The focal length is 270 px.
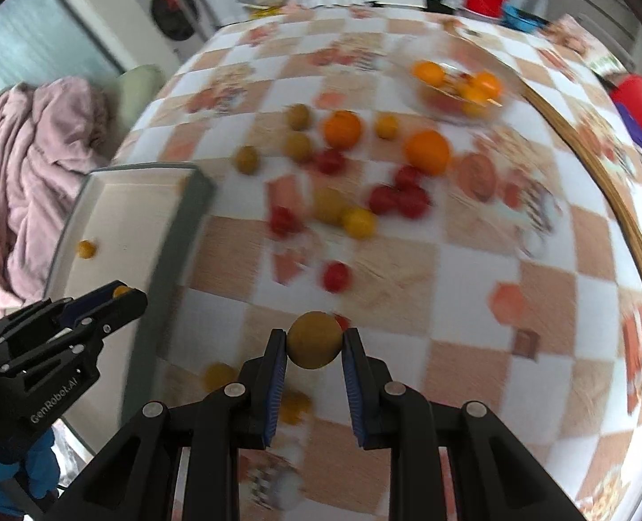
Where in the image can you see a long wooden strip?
(609, 188)

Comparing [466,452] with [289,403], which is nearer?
[466,452]

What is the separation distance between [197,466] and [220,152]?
0.276m

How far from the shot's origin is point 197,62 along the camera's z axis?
352mm

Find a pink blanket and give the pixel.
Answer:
[21, 165]

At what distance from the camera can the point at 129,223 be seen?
24.2 centimetres

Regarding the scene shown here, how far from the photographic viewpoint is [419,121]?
221 millimetres

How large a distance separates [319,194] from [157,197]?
178mm

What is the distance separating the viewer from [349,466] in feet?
0.470

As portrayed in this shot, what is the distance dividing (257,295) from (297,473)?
0.441ft

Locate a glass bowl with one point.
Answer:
[458, 85]

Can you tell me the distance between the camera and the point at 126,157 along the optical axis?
0.293m

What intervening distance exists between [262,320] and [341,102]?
0.725 feet

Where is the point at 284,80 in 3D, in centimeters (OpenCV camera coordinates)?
(-4.2, -21.9, 27.9)

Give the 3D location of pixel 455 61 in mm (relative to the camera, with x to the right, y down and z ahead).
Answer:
(154, -226, 221)

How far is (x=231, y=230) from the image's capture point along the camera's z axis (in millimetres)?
219

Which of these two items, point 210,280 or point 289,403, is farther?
point 210,280

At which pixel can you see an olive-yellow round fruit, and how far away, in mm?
(314, 340), 109 mm

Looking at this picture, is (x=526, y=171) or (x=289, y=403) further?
(x=526, y=171)

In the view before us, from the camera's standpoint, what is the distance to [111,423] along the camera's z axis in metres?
0.178

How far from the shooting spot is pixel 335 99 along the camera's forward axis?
0.250 m
